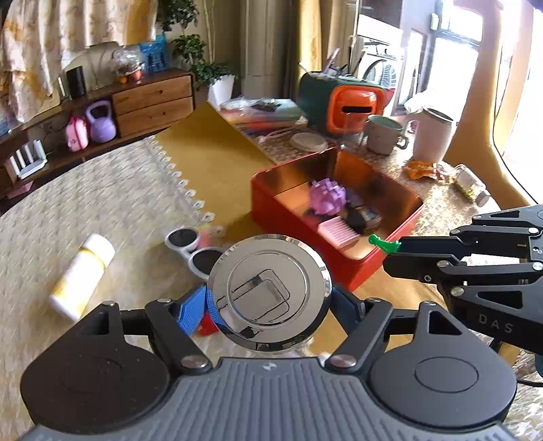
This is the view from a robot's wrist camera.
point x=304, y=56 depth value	51 inches
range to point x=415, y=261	5 inches
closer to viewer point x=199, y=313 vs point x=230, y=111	Point x=199, y=313
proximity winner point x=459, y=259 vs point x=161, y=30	Point x=459, y=259
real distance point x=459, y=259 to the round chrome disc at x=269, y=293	5 inches
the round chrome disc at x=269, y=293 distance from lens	5 inches
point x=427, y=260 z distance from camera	5 inches
